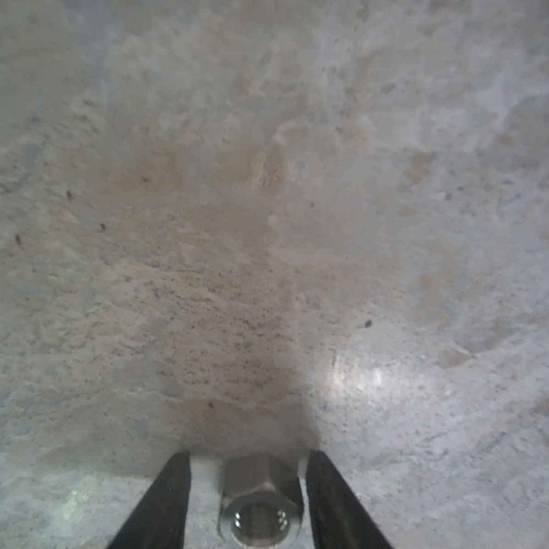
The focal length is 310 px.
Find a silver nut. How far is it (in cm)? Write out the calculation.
Position in the image: (262, 500)
Endpoints: (221, 501), (303, 501)
Apparent size = 303 - 221 = 82 px
Physical size: about 2.3 cm
Depth = focal length * physical size / apparent size = 310 * 2.3 / 82 = 8.7 cm
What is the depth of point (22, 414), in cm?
9.0
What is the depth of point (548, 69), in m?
0.066
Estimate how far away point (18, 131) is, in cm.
6.8
